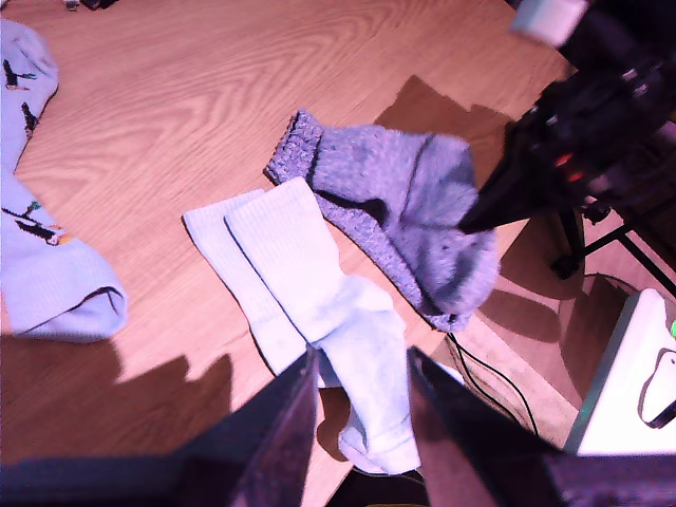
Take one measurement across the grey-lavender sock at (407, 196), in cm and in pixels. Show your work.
Real span ~ 18.1 cm
Edge pixels: (332, 128), (495, 276)
Span in the image = sqrt((495 - 332)**2 + (276 - 128)**2) = 220 px
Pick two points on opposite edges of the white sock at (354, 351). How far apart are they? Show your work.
Real span ~ 21.3 cm
Edge pixels: (273, 189), (413, 467)
Span in the image = sqrt((413 - 273)**2 + (467 - 189)**2) = 311 px
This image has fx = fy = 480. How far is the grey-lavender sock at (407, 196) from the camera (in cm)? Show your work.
Depth = focal length * real span / span in the image = 480 * 18.1 / 220 = 39.5 cm
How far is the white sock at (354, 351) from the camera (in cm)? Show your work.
Depth = focal length * real span / span in the image = 480 * 21.3 / 311 = 32.9 cm
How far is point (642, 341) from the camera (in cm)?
49.1
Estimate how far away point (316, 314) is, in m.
0.356
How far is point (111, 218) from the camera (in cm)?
33.2
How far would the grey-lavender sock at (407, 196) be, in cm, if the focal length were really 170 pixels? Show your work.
Depth = focal length * real span / span in the image = 170 * 18.1 / 220 = 14.0 cm
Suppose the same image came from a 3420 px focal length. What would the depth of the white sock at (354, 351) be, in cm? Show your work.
Depth = focal length * real span / span in the image = 3420 * 21.3 / 311 = 234.2 cm
